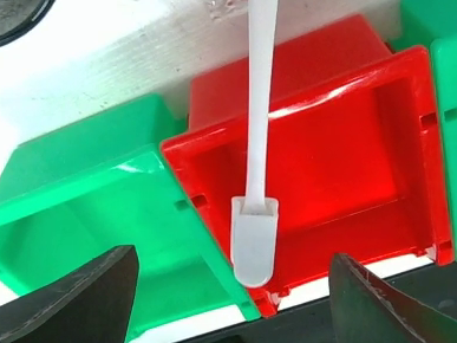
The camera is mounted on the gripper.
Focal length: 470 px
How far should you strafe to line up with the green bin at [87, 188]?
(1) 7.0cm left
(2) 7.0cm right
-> 1
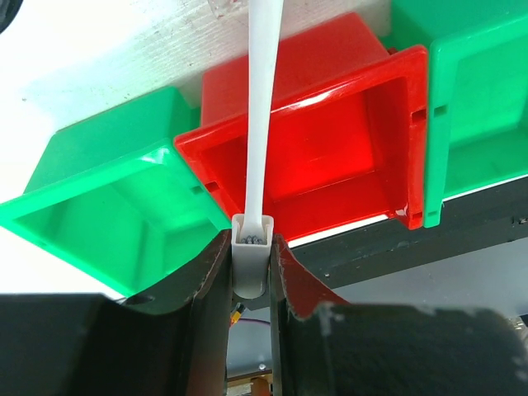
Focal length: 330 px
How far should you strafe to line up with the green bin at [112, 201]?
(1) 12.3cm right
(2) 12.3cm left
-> 2
